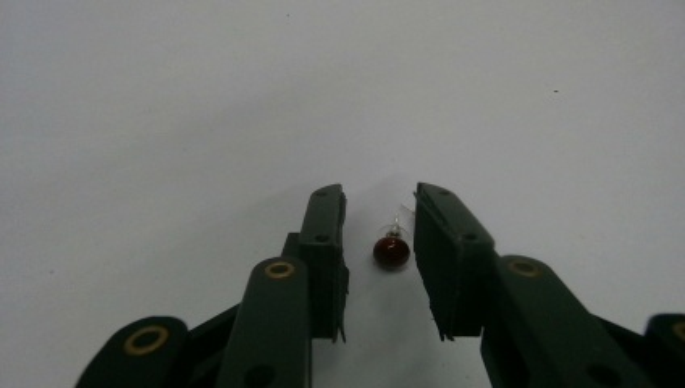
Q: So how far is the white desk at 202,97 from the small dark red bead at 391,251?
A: 99 millimeters
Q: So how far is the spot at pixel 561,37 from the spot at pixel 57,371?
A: 244 millimeters
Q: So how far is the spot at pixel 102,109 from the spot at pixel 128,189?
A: 40 millimeters
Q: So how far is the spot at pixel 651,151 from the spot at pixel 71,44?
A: 253 millimeters
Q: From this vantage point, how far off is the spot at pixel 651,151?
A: 147 millimeters
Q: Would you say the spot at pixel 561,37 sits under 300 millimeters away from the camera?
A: yes
